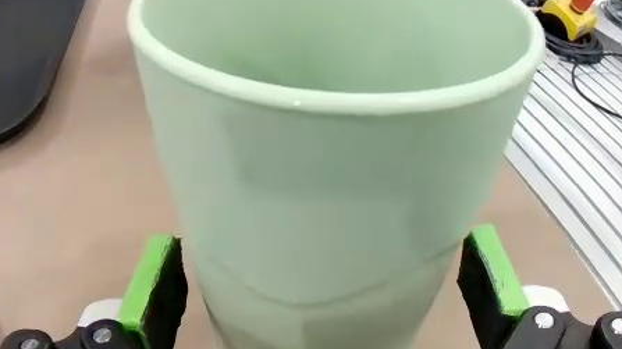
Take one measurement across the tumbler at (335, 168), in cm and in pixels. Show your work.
Actual span ≈ 6.8 cm
Edge pixels: (179, 208), (514, 124)
Span in the image = √((514 − 179)² + (208 − 124)²) = 345 px
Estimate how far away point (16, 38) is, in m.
0.418
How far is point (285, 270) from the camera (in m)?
0.092
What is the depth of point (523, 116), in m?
0.613
